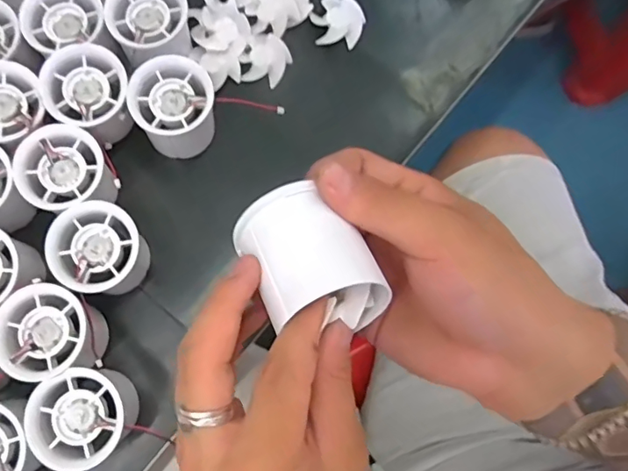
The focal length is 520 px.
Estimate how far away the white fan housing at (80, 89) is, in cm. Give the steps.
Opposite edges: (103, 47), (104, 147)
Actual span ≈ 7.0 cm
Span in pixels = √((104 − 103)² + (147 − 47)²) = 100 px
Depth = focal length × actual span ÷ span in pixels = 520 × 7.0 ÷ 100 = 36.4 cm
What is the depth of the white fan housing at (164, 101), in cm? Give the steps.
Opposite edges: (170, 55), (170, 158)
Actual span ≈ 7.3 cm
Span in pixels = 158 − 55 = 103 px
Depth = focal length × actual span ÷ span in pixels = 520 × 7.3 ÷ 103 = 36.9 cm
